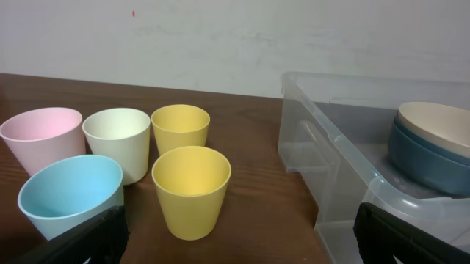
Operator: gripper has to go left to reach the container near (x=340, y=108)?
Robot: Nope
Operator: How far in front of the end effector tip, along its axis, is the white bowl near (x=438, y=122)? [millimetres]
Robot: 267 millimetres
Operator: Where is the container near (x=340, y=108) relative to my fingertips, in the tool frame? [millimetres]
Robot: Right: 178 millimetres, down: 71 millimetres, forward: 315 millimetres
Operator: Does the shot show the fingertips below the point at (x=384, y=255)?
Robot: Nope
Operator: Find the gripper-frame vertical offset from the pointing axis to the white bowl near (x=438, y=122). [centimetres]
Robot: Down: 7.5 centimetres
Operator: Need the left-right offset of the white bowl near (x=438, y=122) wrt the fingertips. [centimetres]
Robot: Right: 31.3 centimetres
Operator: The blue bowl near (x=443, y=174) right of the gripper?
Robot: Yep
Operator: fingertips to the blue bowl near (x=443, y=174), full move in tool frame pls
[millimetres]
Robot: Right: 293 millimetres, down: 129 millimetres, forward: 204 millimetres
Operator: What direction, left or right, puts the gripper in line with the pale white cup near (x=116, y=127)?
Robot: Left
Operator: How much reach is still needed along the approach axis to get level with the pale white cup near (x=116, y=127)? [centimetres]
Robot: 22.3 centimetres
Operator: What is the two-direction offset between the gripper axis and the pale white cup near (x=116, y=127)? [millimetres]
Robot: Left: 164 millimetres, down: 65 millimetres
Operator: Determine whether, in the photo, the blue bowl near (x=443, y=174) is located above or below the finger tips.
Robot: Above
